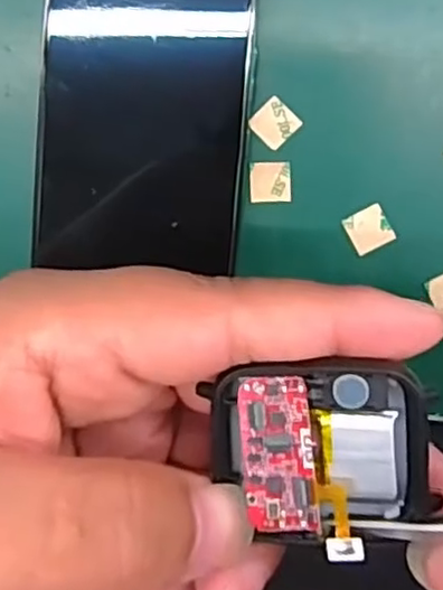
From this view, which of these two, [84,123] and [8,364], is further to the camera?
[84,123]

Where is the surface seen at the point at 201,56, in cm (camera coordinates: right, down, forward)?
(-0.7, -8.6, 24.1)

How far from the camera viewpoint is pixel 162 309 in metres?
0.14

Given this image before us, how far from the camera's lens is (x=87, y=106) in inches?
9.78

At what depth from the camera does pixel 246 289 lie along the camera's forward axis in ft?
0.47

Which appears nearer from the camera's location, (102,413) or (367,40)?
(102,413)

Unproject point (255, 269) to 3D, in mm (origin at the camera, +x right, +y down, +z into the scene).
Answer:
(13, -11, 272)

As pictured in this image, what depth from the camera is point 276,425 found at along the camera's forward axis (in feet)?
0.50

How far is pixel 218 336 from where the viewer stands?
0.464 ft

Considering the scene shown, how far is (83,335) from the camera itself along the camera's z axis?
13.9 cm

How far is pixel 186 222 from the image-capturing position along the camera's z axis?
0.861 feet

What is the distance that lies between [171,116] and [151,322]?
5.13 inches

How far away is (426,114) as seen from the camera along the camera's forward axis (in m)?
0.26

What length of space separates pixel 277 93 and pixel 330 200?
1.80 inches

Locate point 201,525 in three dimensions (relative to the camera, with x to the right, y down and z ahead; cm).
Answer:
(-0.4, 4.2, 14.4)

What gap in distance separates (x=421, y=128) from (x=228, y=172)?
7.4cm

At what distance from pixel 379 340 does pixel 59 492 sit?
0.220 feet

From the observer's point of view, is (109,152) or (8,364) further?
(109,152)

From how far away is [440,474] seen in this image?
15.7cm

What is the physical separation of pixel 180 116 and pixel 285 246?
64mm
